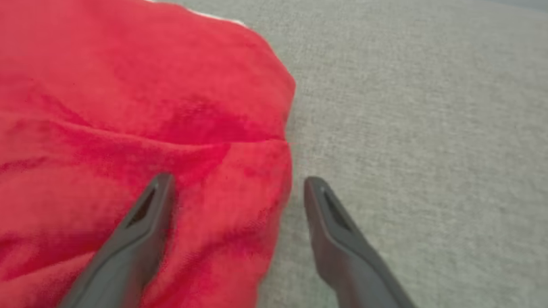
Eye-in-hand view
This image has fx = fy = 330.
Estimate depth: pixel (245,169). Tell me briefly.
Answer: Looks like 10.0 centimetres.
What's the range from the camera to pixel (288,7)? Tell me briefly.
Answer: It's about 21.6 centimetres away.
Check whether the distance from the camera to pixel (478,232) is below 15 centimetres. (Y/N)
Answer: Y
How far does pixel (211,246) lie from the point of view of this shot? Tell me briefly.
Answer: I'd estimate 8.8 centimetres.
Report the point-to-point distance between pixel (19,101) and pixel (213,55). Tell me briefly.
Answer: Looks like 6.6 centimetres.
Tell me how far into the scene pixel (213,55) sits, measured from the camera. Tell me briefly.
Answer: Close to 11.6 centimetres.
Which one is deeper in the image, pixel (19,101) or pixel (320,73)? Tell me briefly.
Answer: That would be pixel (320,73).
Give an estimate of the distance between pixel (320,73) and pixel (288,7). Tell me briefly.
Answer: Just about 7.3 centimetres.
